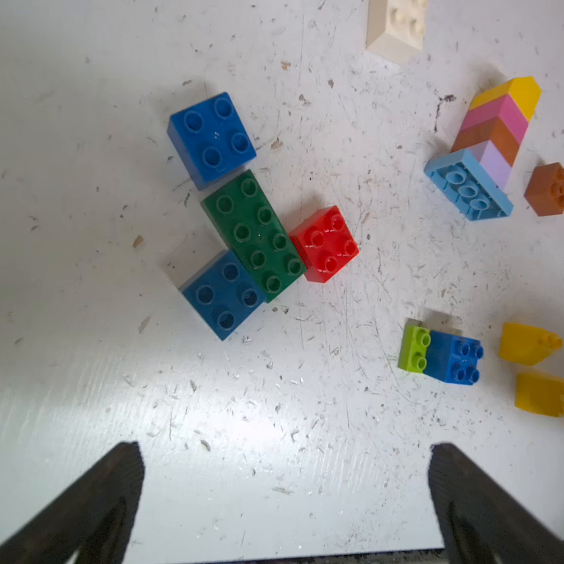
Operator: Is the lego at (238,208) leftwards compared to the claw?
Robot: Yes
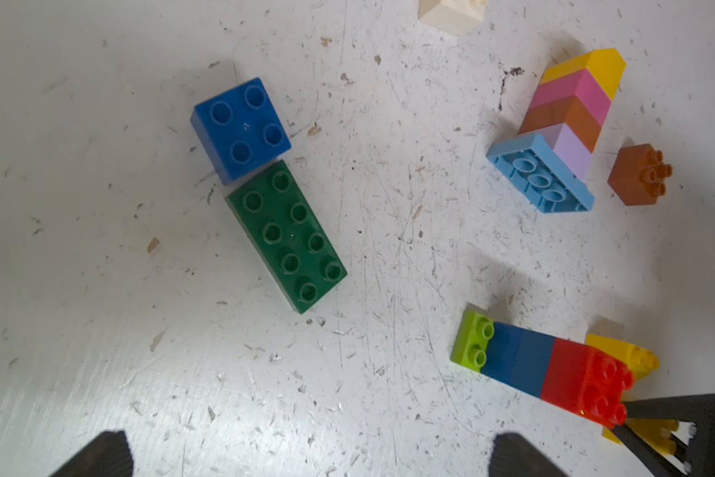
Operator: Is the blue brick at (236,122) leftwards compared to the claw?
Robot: Yes
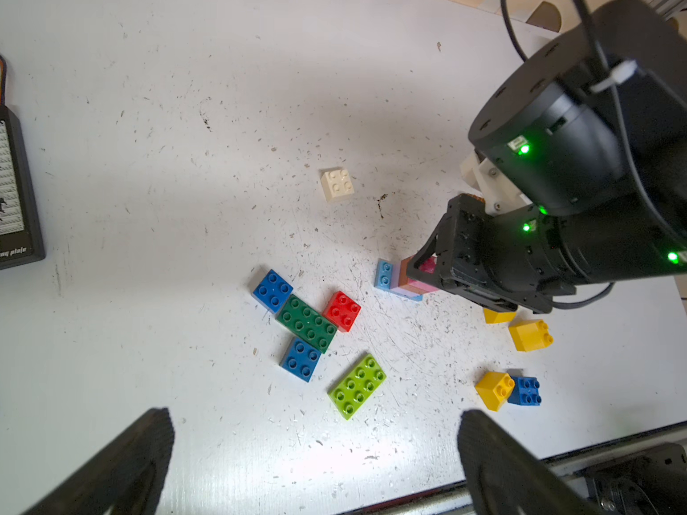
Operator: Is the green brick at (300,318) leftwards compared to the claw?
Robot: Yes
